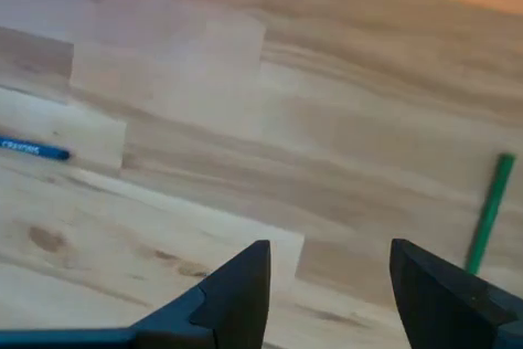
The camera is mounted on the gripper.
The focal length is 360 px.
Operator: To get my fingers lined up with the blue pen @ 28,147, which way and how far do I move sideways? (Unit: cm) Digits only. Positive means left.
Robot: 22.1
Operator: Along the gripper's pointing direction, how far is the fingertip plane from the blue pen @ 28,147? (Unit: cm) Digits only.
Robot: 17.0
